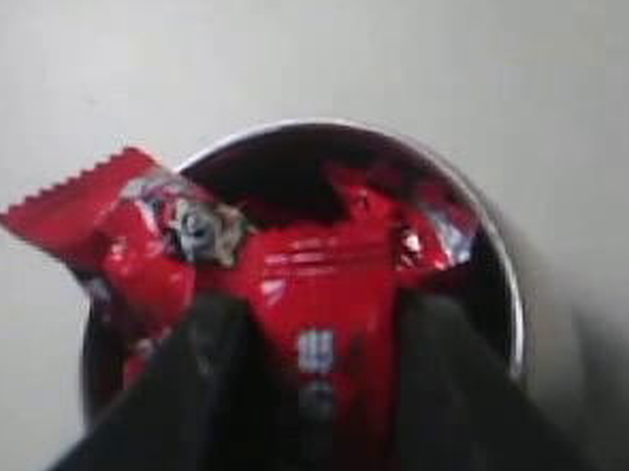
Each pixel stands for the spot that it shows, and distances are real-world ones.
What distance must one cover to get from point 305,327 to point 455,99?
0.135 metres

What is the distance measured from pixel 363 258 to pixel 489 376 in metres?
0.023

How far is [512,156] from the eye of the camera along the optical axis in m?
0.229

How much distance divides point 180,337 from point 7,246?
0.171m

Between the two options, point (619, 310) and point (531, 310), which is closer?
point (531, 310)

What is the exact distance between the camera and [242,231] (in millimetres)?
126

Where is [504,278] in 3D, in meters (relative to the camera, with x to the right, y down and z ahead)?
(0.026, 0.006, 0.147)

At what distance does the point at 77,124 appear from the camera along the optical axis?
267 mm

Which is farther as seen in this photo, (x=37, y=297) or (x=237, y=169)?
(x=37, y=297)

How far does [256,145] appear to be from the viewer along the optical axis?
16.3 centimetres

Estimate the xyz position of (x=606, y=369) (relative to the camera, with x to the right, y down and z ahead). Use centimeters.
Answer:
(5.7, 2.6, 21.2)

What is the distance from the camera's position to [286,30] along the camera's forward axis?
25.5 centimetres

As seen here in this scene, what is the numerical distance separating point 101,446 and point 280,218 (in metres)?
0.086

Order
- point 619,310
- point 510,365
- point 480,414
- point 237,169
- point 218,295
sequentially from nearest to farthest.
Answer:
point 480,414
point 218,295
point 510,365
point 237,169
point 619,310

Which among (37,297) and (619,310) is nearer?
(619,310)

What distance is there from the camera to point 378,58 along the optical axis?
245 millimetres

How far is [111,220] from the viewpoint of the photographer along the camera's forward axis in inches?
5.29

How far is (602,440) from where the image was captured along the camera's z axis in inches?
8.22

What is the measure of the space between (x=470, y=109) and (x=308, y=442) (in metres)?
0.135

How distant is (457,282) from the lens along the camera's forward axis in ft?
0.480

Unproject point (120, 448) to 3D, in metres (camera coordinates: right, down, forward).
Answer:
(-0.015, 0.016, 0.086)

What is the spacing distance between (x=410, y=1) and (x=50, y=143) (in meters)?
0.098

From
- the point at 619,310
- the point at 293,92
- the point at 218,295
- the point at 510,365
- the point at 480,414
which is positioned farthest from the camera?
the point at 293,92
